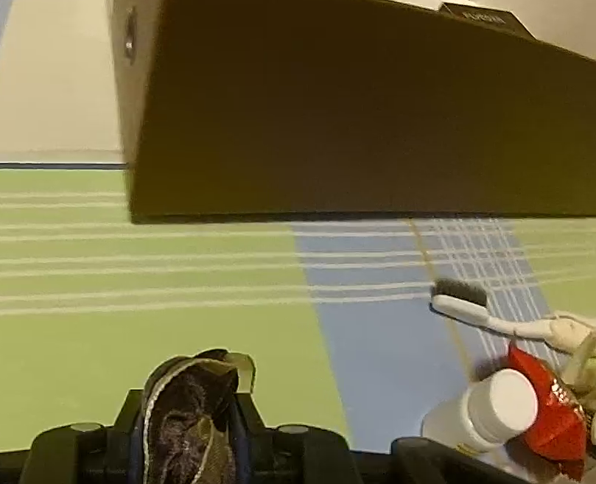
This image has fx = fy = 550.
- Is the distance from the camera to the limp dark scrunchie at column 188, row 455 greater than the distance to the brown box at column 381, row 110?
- Nope.
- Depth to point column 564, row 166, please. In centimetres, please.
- 28.1 centimetres.
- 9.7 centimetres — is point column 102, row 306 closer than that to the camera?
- Nope.
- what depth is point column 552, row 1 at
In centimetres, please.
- 38.9 centimetres.
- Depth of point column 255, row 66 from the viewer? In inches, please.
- 6.8 inches.
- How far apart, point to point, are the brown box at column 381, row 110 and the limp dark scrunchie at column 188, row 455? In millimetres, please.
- 146 millimetres.
